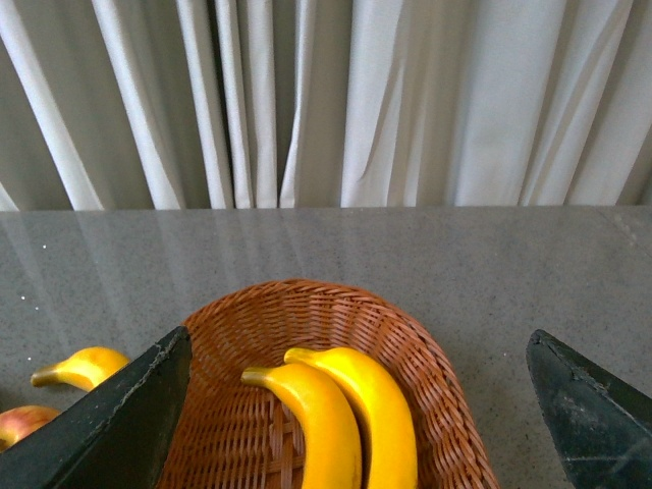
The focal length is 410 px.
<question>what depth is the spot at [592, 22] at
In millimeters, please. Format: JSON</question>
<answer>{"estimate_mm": 484}</answer>
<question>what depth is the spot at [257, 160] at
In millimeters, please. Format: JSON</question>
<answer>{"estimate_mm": 623}</answer>
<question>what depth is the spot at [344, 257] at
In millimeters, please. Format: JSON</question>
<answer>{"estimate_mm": 546}</answer>
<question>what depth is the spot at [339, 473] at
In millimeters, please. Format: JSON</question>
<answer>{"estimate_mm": 247}</answer>
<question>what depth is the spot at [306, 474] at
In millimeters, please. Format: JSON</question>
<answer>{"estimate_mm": 253}</answer>
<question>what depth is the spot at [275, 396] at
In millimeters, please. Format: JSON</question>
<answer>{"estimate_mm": 343}</answer>
